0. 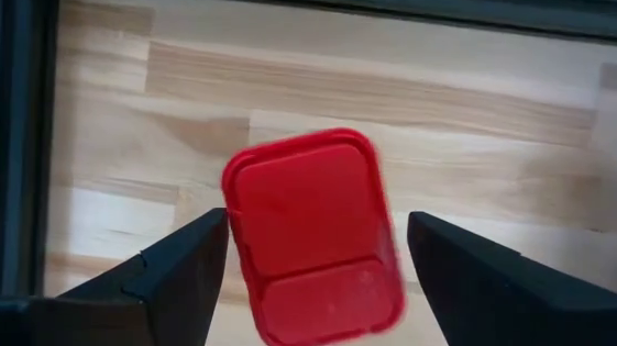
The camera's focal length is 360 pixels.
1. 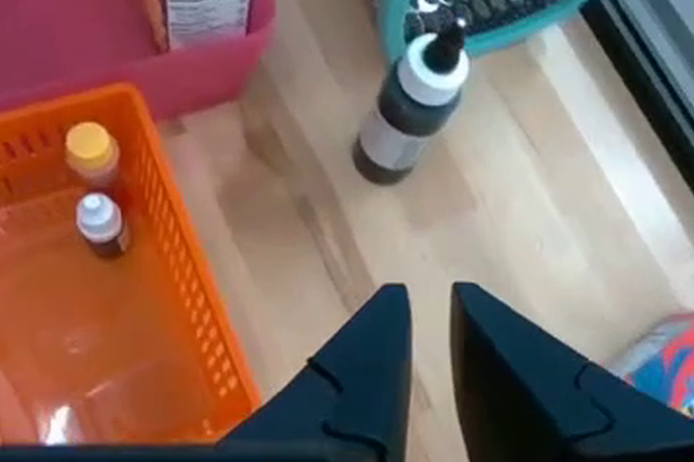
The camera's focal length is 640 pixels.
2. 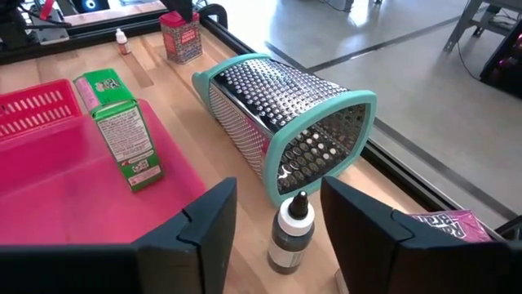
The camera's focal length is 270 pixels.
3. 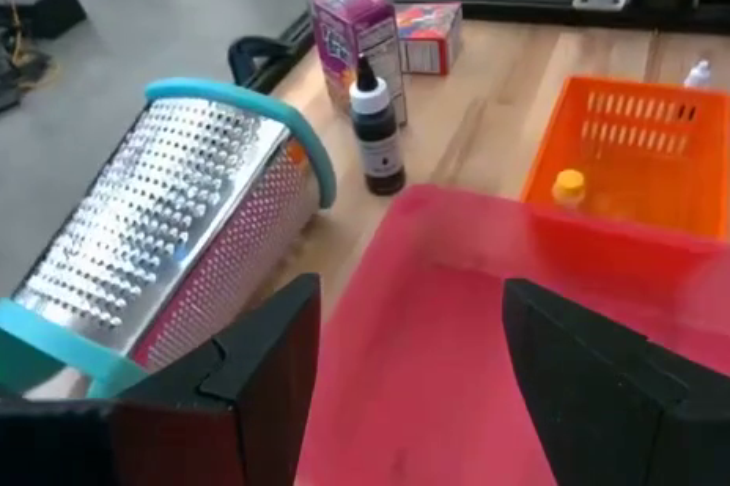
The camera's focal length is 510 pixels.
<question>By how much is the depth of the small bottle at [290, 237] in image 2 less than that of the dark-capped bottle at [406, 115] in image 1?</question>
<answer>0.072m</answer>
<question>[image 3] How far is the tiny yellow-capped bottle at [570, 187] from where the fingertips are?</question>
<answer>~0.232m</answer>
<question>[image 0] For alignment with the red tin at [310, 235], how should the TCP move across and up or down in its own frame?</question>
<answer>Left by 0.003m, down by 0.001m</answer>
